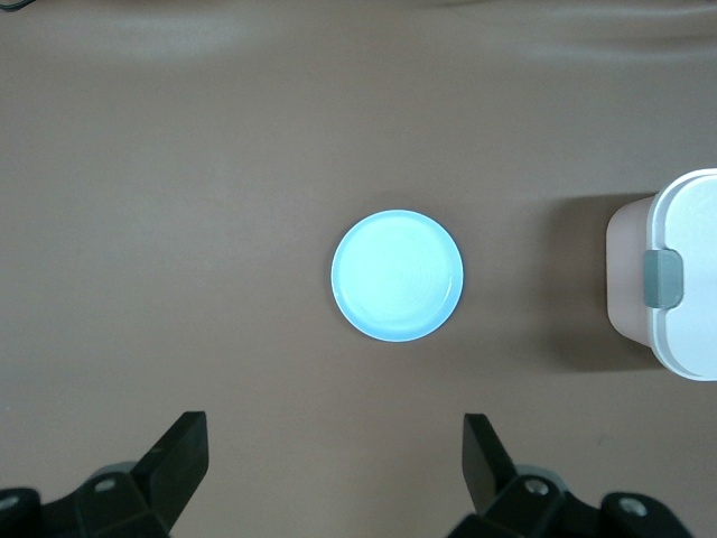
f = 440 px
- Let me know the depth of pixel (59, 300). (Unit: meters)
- 0.628 meters
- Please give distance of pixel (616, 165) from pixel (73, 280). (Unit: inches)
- 31.8 inches
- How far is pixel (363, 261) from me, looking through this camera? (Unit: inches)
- 24.6 inches
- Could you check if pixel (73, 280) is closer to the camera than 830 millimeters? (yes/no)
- yes
